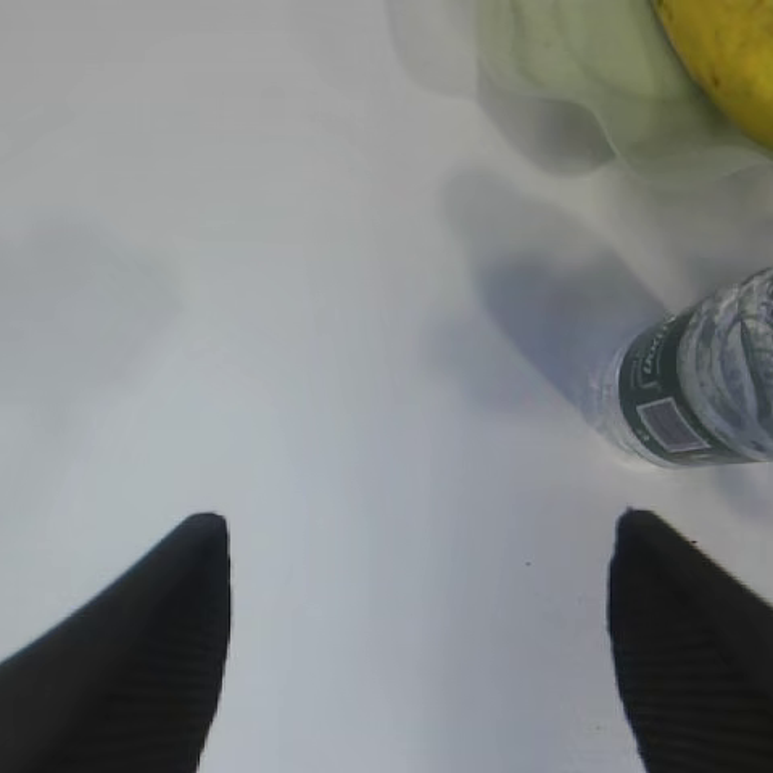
1. Do you agree or disagree: the gripper isn't to the right of the banana located at 736,47 in the wrist camera image.
agree
2. A gripper heading camera-right to come level with the banana located at 736,47 halts here. Which error is this, overshot or stopped short?
stopped short
